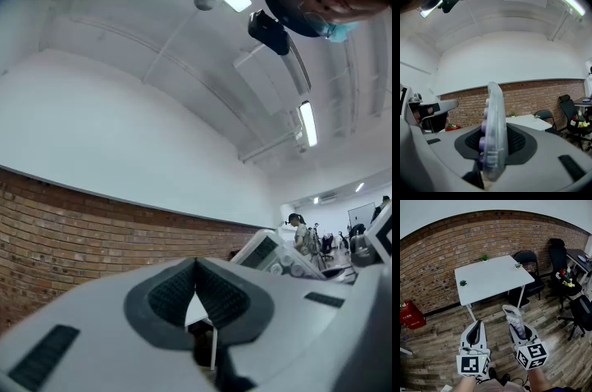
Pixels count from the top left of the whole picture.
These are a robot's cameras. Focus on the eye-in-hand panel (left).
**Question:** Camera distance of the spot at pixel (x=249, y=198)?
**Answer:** 2.19 m

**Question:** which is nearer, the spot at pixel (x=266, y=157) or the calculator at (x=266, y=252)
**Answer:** The calculator at (x=266, y=252)

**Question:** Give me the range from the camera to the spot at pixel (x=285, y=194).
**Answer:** 3.01 m

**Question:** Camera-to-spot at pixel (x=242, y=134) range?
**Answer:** 2.21 m

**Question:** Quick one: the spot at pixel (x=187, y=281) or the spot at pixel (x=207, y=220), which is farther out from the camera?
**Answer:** The spot at pixel (x=207, y=220)

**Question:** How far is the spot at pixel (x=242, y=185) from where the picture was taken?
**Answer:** 2.15 m

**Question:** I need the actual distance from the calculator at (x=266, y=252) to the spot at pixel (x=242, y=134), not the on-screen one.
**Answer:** 2.56 m

